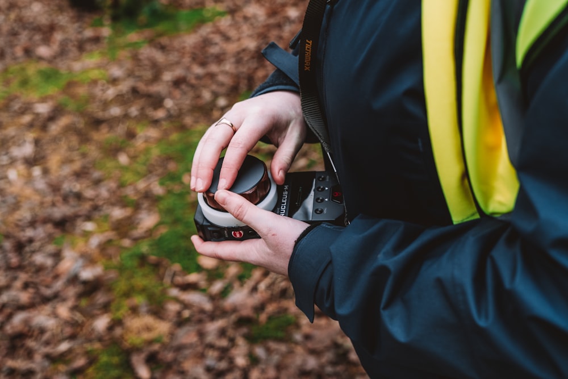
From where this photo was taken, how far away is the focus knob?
72.2cm
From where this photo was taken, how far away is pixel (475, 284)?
52.4cm
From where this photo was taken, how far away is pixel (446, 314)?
53.3cm
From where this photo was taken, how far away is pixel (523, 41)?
46.7cm
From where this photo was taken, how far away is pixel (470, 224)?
55.8cm
